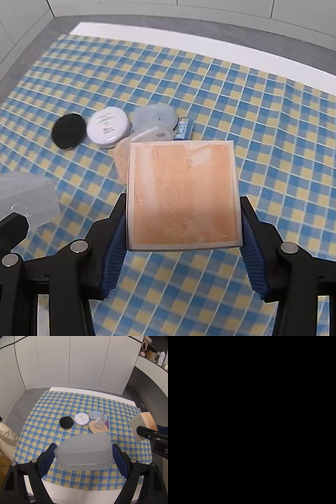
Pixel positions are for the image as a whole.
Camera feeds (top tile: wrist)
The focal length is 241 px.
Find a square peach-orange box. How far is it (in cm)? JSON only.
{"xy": [181, 195], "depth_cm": 10.2}
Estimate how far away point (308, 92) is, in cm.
32.0
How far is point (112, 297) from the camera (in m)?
0.21
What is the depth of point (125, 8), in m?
1.19
